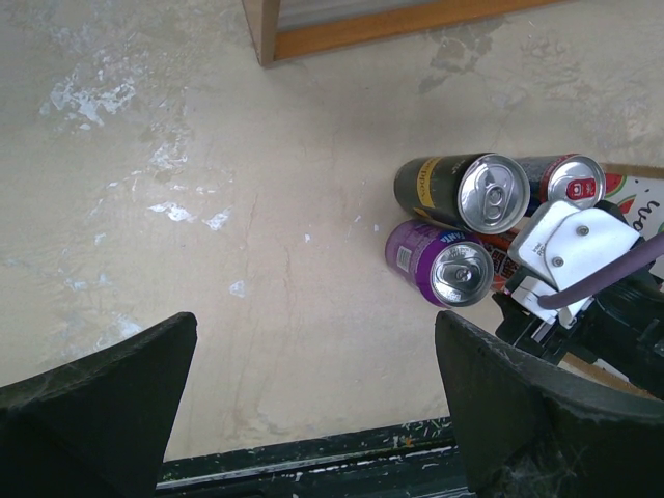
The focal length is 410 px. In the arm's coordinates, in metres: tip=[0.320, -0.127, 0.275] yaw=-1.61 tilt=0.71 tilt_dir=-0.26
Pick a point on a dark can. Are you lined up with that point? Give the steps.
Dark can: pixel (475, 192)
Where the gripper would land, going straight down: (277, 242)
Gap right in the image ≈ 0.126 m
Gap up in the image ≈ 0.049 m
Image right, in the arm's axes = (cos(yaw), sin(yaw)) = (cos(-1.61), sin(-1.61)) = (-0.039, -0.999)
Image up, in the arm's axes = (-sin(yaw), cos(yaw)) = (0.999, -0.039)
Move = gap right · image right + gap up · image up = 0.126 · (-0.039, -0.999) + 0.049 · (0.999, -0.039) = (0.044, -0.128) m
Goal = tip + move = (0.320, -0.127) + (0.044, -0.128) = (0.364, -0.255) m
Distance to move = √(0.044² + (-0.128)²) = 0.135 m
Lined up (within 0.02 m)? 0.135 ≥ 0.02, so no
